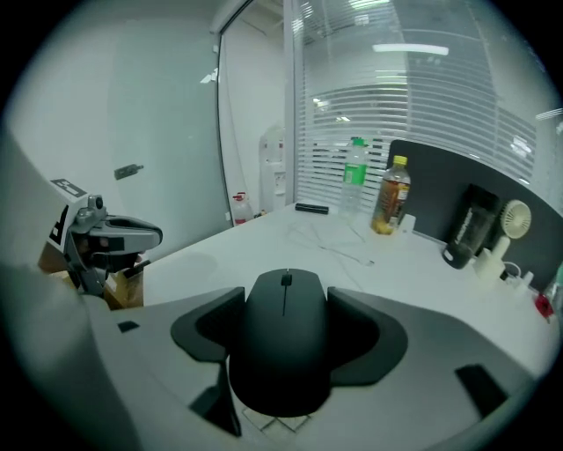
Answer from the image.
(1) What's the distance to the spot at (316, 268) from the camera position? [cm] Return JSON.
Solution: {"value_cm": 23.1}
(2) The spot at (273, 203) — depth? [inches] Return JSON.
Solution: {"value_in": 72.9}
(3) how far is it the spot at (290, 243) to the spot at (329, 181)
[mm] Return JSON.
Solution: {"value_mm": 337}
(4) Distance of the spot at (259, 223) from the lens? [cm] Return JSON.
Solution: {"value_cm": 38.9}
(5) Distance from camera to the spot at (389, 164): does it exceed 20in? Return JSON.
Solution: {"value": false}
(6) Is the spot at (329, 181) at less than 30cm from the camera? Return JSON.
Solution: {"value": false}
